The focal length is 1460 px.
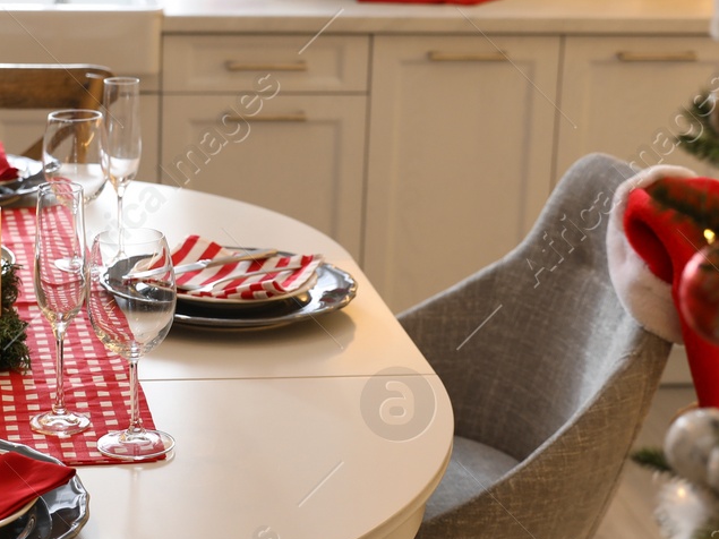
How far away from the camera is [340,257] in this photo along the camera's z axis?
1.90 metres

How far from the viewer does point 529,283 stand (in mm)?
2055

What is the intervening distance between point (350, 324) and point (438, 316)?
1.48 feet

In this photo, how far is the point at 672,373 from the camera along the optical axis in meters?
3.72

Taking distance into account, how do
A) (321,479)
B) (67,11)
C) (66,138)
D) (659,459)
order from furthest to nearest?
(67,11)
(66,138)
(321,479)
(659,459)

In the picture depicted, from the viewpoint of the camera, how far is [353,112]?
3.28m

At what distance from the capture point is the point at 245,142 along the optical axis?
324cm

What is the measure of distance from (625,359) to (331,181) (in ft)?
5.55

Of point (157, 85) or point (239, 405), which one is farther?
point (157, 85)

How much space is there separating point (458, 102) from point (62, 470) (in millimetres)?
2261

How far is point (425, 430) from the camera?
141 centimetres

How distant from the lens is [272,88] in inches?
127

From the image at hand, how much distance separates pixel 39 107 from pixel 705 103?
1.75m

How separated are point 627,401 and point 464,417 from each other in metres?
0.42

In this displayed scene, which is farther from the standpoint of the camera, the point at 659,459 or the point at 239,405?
the point at 239,405

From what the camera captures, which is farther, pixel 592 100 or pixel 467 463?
pixel 592 100

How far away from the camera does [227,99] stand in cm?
320

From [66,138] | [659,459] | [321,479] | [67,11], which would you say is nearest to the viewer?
[659,459]

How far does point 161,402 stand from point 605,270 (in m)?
0.74

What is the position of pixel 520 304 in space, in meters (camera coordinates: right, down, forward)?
(0.22, 0.05, 2.06)

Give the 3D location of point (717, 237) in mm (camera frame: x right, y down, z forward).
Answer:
(183, -18, 787)

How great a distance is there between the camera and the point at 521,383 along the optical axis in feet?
6.69

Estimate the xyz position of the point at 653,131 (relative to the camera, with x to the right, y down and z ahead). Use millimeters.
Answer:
(661, -314, 3412)
